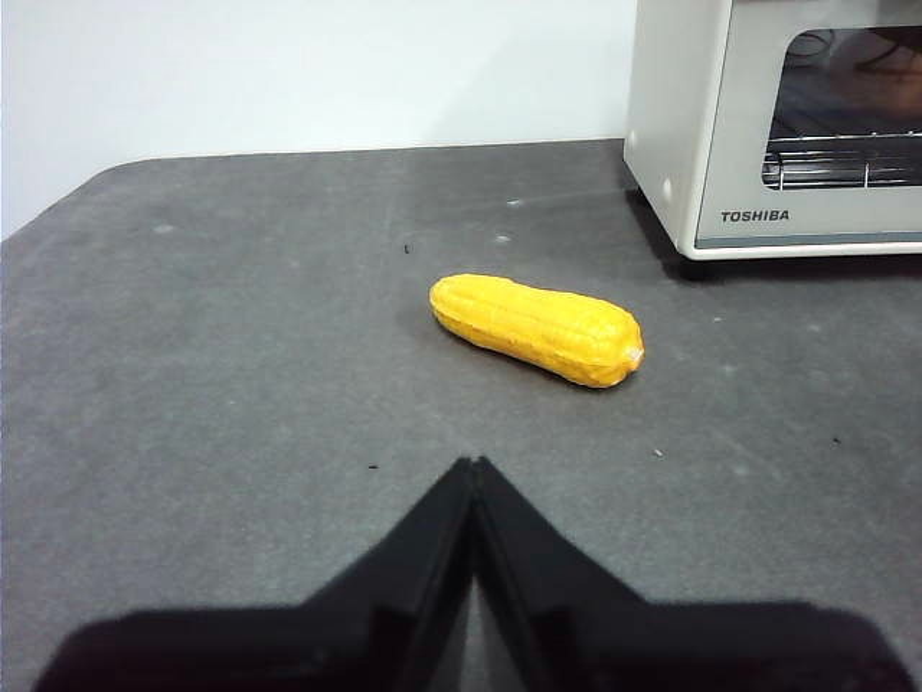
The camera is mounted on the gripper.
### Give me the fingertip distance to the corn. Round it. Tell me briefly.
Measured from the fingertips, the corn is 0.23 metres away.

